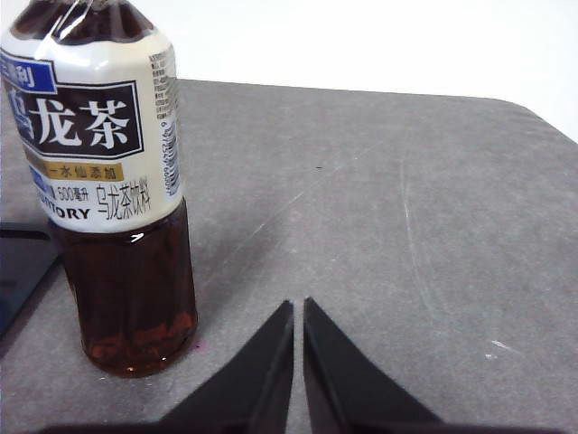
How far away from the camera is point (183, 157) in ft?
1.44

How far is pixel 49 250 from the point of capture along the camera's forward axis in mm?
295

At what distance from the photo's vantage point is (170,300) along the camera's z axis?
8.26 inches

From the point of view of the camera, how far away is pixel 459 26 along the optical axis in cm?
64.0

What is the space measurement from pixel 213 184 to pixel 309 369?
31.3 cm

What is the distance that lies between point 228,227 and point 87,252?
0.17 m

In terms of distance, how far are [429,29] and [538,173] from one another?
30.1cm

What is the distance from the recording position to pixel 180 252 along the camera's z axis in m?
0.20

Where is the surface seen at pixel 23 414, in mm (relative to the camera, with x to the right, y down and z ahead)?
(-135, 99, 201)

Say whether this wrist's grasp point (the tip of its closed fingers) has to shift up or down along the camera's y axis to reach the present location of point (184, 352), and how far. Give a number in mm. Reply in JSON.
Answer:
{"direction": "down", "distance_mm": 50}

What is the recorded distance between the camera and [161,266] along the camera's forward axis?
19.5cm

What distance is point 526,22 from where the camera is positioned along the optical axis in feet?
2.09

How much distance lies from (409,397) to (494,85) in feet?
2.43

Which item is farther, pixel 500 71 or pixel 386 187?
pixel 500 71

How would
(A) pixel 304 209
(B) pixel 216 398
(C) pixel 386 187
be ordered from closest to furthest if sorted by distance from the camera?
(B) pixel 216 398 < (A) pixel 304 209 < (C) pixel 386 187

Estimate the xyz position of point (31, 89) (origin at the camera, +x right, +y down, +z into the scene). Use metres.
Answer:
(-0.090, -0.042, 0.138)

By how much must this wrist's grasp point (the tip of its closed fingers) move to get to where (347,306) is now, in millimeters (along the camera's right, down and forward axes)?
(34, 33, 157)

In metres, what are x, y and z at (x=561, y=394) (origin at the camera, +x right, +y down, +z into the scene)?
(0.154, 0.104, 0.236)

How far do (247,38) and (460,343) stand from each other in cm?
55.0

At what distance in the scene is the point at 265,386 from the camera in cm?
7.6

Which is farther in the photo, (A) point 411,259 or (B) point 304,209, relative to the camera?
(B) point 304,209

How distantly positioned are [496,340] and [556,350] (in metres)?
0.04

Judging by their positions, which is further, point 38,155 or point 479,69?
point 479,69

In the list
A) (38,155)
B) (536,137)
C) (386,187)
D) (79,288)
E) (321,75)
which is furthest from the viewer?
(321,75)

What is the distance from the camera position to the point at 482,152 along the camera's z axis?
518 mm

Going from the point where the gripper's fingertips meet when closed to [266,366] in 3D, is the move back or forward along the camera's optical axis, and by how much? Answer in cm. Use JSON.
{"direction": "back", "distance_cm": 4.0}

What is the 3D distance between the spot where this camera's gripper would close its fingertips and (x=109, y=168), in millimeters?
91
